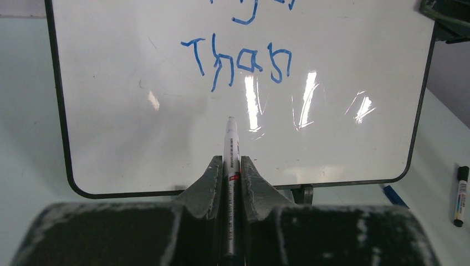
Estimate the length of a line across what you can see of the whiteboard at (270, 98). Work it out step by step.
True size: about 43.0 cm
Edge pixels: (59, 98), (419, 98)
Apparent size = 419 - 59 = 360 px
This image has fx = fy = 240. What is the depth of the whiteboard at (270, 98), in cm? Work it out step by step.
Depth = focal length * true size / apparent size = 240 * 43.0 / 360 = 28.7 cm
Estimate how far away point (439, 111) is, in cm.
54.1
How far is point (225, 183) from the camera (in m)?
0.113
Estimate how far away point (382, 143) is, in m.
0.321
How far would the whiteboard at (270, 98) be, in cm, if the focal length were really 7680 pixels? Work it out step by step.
Depth = focal length * true size / apparent size = 7680 * 43.0 / 360 = 917.3 cm
